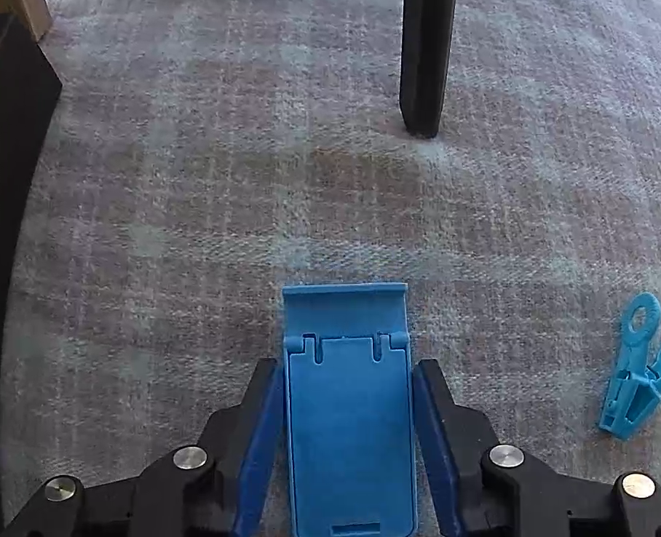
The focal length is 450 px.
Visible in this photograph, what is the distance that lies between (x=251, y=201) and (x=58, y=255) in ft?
0.232

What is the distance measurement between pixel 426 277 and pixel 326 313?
36 mm

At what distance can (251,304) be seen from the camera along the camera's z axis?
13.4cm

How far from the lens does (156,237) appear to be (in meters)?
0.137

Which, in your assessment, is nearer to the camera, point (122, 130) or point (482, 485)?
point (482, 485)

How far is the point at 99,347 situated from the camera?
0.127 m

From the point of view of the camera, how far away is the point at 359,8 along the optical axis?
0.168 metres

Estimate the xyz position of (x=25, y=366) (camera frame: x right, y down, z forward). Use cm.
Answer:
(-10.3, 3.4, 12.3)

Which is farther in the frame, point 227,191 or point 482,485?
point 227,191

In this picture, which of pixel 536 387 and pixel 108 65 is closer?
pixel 536 387

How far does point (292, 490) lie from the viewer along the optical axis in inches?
4.50

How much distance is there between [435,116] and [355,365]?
0.090 meters

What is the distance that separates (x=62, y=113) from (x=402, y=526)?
18.8 centimetres

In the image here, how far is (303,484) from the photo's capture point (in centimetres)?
11.4

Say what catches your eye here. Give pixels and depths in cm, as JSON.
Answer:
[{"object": "checked carpet", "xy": [612, 169], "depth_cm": 15.7}, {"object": "blue clothes peg", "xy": [645, 380], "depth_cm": 12.2}, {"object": "flat blue phone stand", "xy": [350, 431], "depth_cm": 11.8}]

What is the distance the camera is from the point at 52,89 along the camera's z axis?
14.2 cm

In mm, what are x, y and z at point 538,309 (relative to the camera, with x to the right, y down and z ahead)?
(70, 14, 140)

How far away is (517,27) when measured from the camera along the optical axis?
0.569ft
